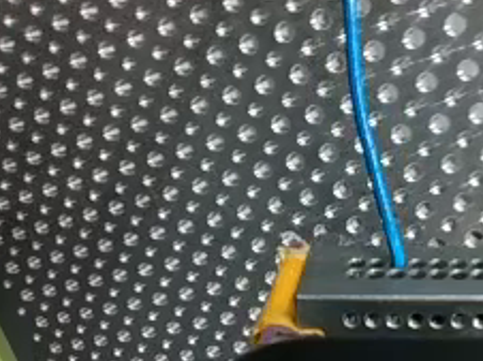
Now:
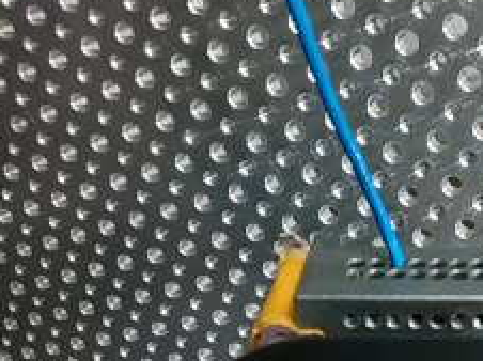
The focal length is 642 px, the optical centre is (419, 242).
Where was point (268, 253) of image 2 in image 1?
hidden
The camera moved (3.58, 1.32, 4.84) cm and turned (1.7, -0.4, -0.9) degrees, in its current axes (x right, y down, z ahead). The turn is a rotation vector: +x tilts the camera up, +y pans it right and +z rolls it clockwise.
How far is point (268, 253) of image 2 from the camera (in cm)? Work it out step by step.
Match in image 1: hidden, so can't triangulate
Estimated depth ≈ 30.8 cm
